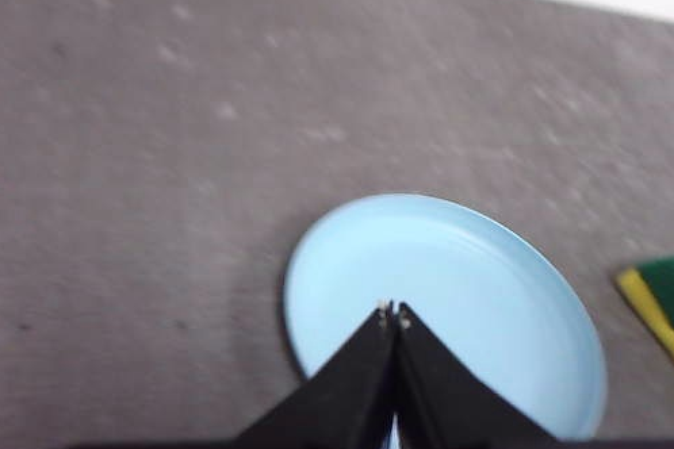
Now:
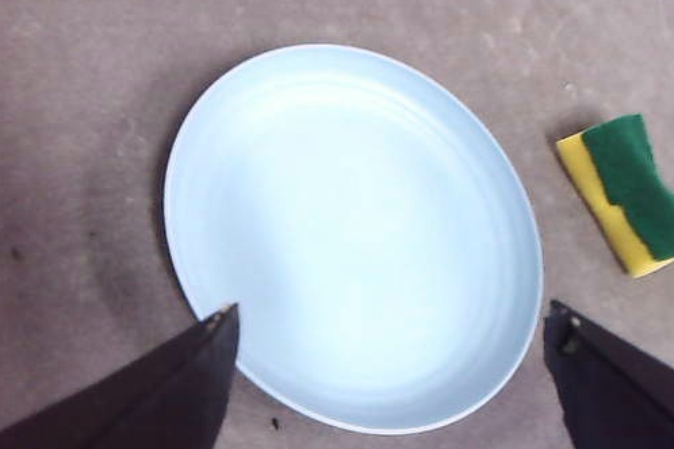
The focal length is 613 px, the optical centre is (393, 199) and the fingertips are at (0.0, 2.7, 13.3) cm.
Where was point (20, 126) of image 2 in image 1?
[193, 245]
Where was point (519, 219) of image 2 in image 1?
[581, 336]
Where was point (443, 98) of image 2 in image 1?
[508, 235]
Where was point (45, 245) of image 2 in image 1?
[202, 322]
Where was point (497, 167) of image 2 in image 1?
[558, 290]
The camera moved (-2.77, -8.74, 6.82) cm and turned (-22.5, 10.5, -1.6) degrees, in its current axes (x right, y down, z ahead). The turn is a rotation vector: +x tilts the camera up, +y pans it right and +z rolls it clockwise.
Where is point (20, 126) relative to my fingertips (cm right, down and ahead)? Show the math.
Match in image 1: (193, 245)
Lens distortion: small
Corrected for the turn = (193, 245) rotated by (22.5, -10.5, 1.6) degrees = (45, -19)
Disparity in y = -19 - 126 = -145 px
Pixels from centre = -19 - 199 = -218 px
Depth = (focal length * move down - pixels from centre * move ahead) / disparity = (613 * (-8.74) - (-218) * 6.82) / (-145) = (-5357.62 - (-1486.76)) / (-145) = -3870.86 / (-145) = 26.7 cm
Right of the camera = (x - centre x) * depth / focal length = (20 - 393) * 26.7 / 613 = -16.2 cm
Down from the camera = (y - centre y) * depth / focal length = (126 - 199) * 26.7 / 613 = -3.2 cm
From the fingertips = (right, down, depth) - fingertips = (-16.2, -3.2, 26.7) - (0.0, 2.7, 13.3) = (-16.2, -5.9, 13.4) cm
Between the fingers? no
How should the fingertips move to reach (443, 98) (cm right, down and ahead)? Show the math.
Match in image 1: (508, 235)
Lens distortion: small
Corrected for the turn = (508, 235) rotated by (22.5, -10.5, 1.6) degrees = (398, -11)
Disparity in y = -11 - 98 = -109 px
Pixels from centre = -11 - 199 = -210 px
Depth = (focal length * move down - pixels from centre * move ahead) / disparity = (613 * (-8.74) - (-210) * 6.82) / (-109) = (-5357.62 - (-1432.2)) / (-109) = -3925.42 / (-109) = 36.0 cm
Right of the camera = (x - centre x) * depth / focal length = (443 - 393) * 36.0 / 613 = 2.9 cm
Down from the camera = (y - centre y) * depth / focal length = (98 - 199) * 36.0 / 613 = -5.9 cm
From the fingertips = (right, down, depth) - fingertips = (2.9, -5.9, 36.0) - (0.0, 2.7, 13.3) = (2.9, -8.6, 22.7) cm
Between the fingers? no
